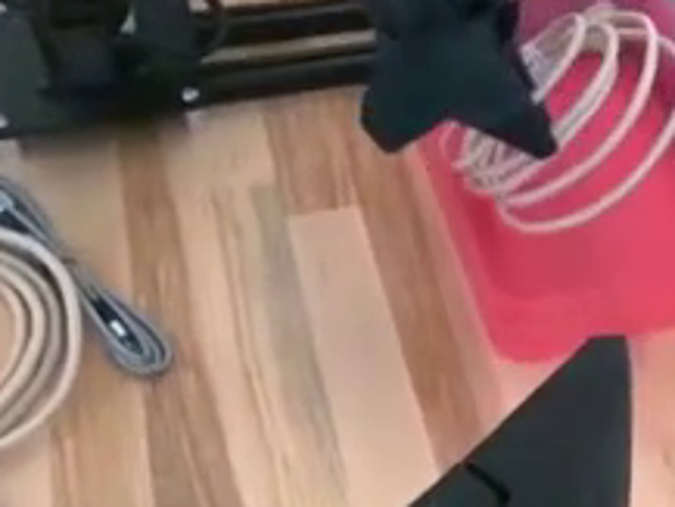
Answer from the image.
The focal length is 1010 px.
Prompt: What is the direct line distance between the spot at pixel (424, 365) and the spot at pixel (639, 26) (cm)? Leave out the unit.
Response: 28.4

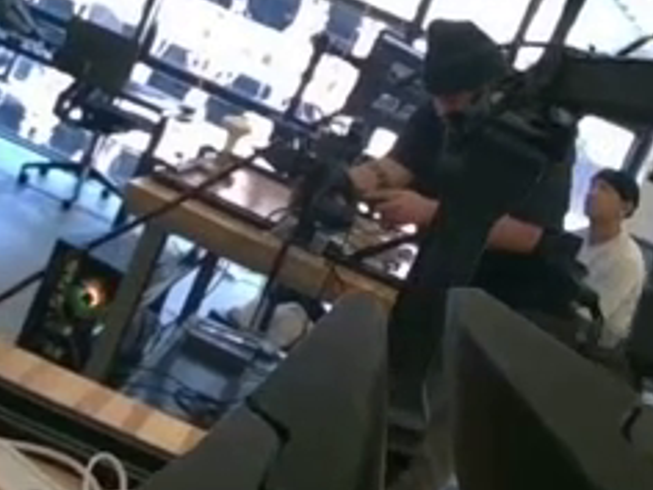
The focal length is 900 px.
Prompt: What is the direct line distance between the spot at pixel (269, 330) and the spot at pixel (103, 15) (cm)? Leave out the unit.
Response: 224.2

